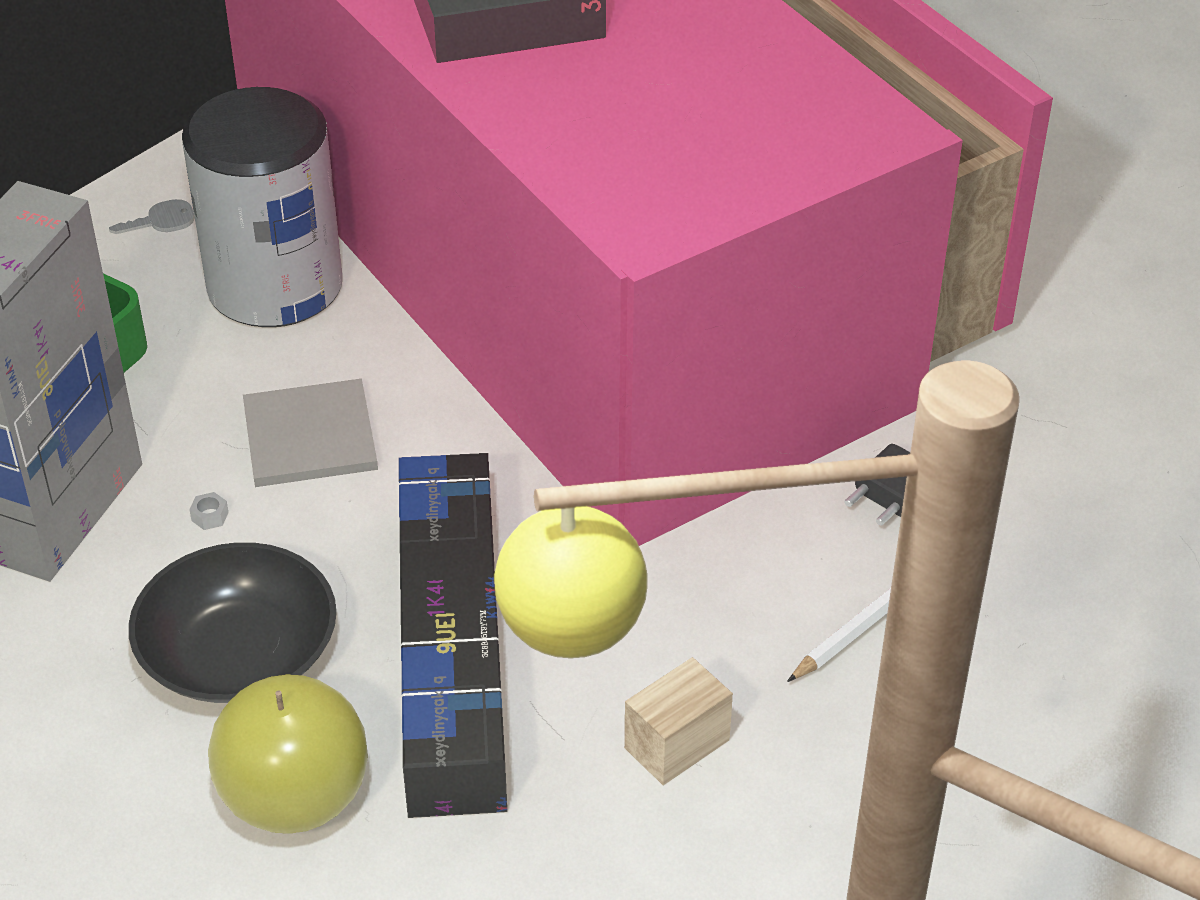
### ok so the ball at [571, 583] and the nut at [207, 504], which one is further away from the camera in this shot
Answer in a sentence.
Of the ball at [571, 583] and the nut at [207, 504], the more remote from the camera is the nut.

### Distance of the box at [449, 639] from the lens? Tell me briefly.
The box at [449, 639] sits 38.6 in from the camera.

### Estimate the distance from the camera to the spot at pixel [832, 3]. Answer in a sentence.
From where the picture was taken, the spot at pixel [832, 3] is about 46.1 in away.

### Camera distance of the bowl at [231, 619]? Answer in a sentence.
The camera is separated from the bowl at [231, 619] by 40.6 in.

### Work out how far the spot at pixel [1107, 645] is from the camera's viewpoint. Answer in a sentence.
In this image, the depth of the spot at pixel [1107, 645] is roughly 40.4 in.

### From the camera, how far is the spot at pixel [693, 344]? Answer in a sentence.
The spot at pixel [693, 344] lies at roughly 39.3 in from the camera.

